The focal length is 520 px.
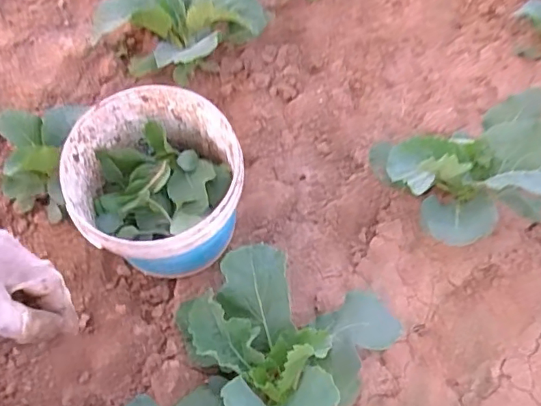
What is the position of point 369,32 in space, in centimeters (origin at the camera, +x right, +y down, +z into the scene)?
(20.4, -35.0, 106.5)

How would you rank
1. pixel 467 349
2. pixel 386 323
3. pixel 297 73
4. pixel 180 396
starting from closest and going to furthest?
pixel 386 323
pixel 180 396
pixel 467 349
pixel 297 73

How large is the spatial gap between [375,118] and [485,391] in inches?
19.25

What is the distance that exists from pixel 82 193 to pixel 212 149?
19.1cm

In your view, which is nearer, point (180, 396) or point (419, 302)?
point (180, 396)

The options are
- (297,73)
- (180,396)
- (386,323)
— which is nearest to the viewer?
(386,323)

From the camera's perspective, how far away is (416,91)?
982mm

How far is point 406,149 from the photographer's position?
73.3cm

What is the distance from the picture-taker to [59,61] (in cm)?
88.5

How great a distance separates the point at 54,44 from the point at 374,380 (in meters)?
0.751

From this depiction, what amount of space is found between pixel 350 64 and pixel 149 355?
657mm

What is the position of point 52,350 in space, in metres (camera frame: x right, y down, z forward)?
(-0.294, 0.199, 0.692)

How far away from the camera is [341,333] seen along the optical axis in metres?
0.551

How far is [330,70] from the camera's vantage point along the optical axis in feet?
3.297

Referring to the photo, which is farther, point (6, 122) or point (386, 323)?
point (6, 122)

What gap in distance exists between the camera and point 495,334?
28.81 inches

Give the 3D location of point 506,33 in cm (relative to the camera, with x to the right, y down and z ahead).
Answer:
(48.2, -34.5, 106.3)

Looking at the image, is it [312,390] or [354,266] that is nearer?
[312,390]

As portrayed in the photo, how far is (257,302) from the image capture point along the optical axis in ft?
2.084

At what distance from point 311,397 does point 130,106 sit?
16.65 inches

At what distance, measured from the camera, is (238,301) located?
0.644 meters

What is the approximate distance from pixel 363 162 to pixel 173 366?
452 mm

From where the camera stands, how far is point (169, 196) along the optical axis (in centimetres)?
70.4
